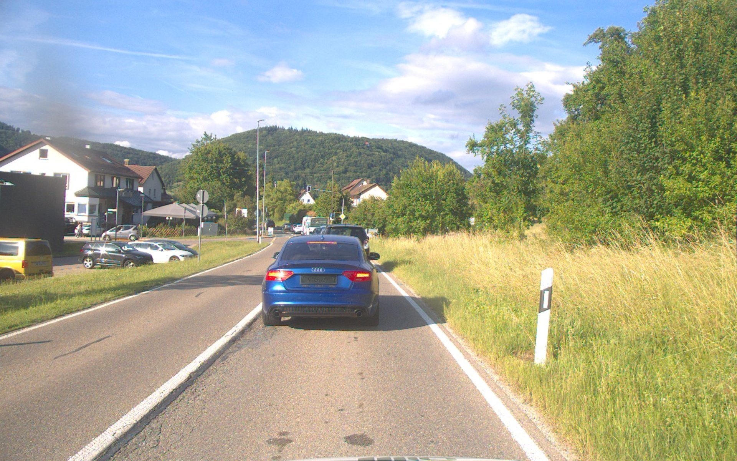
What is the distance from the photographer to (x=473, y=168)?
4208 cm

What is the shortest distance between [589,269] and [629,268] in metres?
0.74

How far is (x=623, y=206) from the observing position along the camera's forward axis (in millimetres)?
17231

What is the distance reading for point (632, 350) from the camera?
252 inches

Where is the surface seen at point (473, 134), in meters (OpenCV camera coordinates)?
(6.90, -6.18, 43.42)

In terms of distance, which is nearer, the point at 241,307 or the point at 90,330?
the point at 90,330

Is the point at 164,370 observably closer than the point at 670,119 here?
Yes

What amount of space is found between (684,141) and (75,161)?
234 ft

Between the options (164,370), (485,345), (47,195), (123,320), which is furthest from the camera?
(47,195)

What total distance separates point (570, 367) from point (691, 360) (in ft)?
4.47

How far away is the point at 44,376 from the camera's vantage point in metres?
6.25

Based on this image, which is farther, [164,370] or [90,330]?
[90,330]

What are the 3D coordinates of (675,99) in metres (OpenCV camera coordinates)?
(6.59, -2.65, 13.56)

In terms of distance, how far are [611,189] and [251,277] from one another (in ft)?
34.2

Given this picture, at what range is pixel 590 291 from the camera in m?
9.90

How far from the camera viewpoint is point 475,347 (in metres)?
8.14

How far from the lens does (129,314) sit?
10.6 metres

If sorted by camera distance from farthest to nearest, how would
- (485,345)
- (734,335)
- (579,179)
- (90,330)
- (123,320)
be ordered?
(579,179) → (123,320) → (90,330) → (485,345) → (734,335)

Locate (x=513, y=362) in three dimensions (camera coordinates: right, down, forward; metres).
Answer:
(1.50, 1.40, 6.70)

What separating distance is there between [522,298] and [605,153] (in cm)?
704

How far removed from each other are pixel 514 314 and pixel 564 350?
2116 mm

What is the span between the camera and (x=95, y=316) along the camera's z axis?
33.7ft

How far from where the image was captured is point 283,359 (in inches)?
286
